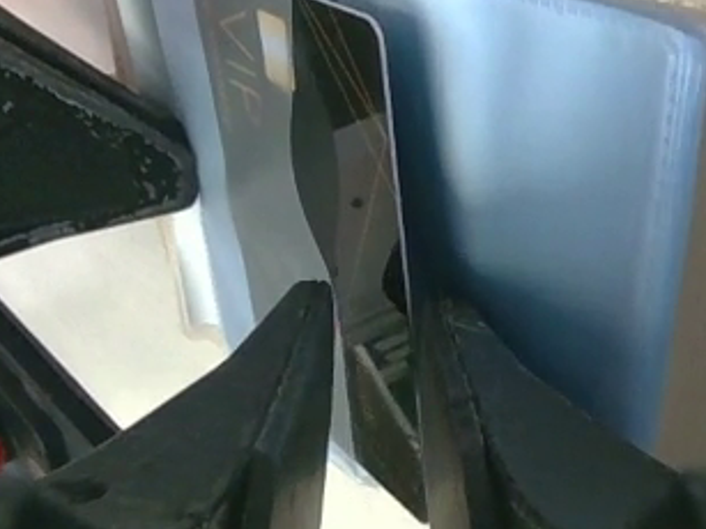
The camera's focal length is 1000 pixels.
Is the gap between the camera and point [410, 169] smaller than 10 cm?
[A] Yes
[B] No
[B]
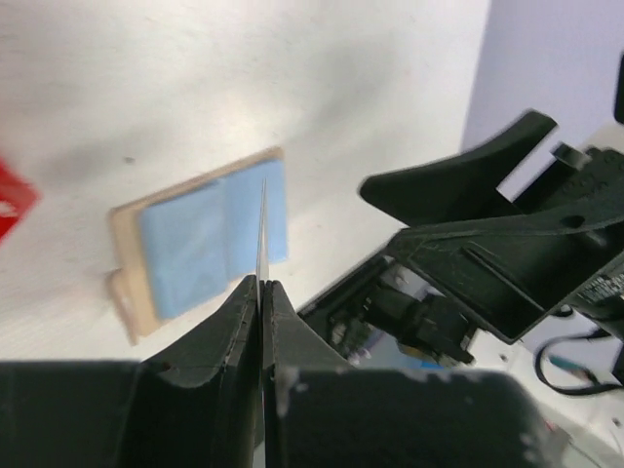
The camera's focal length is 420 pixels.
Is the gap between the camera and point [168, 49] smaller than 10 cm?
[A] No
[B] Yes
[A]
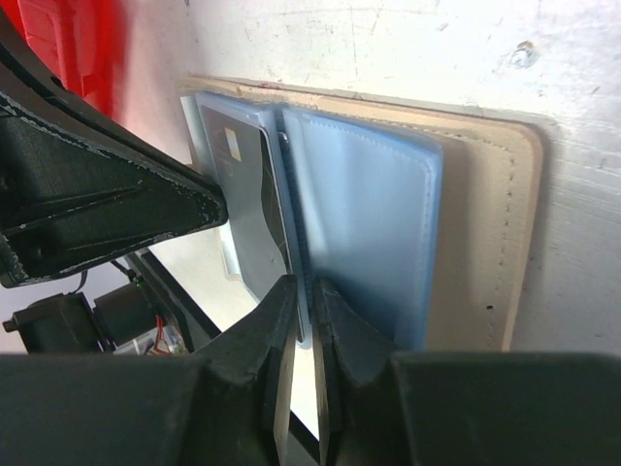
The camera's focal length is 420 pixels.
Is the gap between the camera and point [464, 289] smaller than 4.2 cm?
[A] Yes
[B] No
[B]
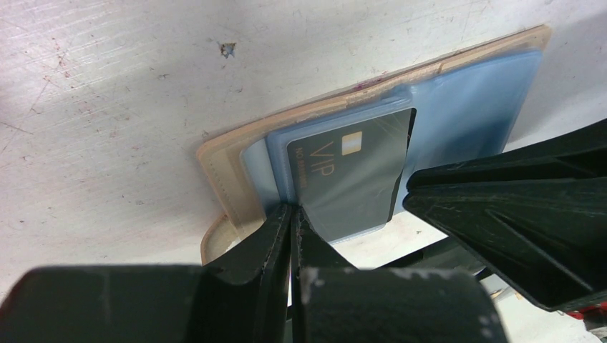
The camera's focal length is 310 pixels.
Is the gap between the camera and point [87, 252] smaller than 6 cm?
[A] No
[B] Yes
[A]
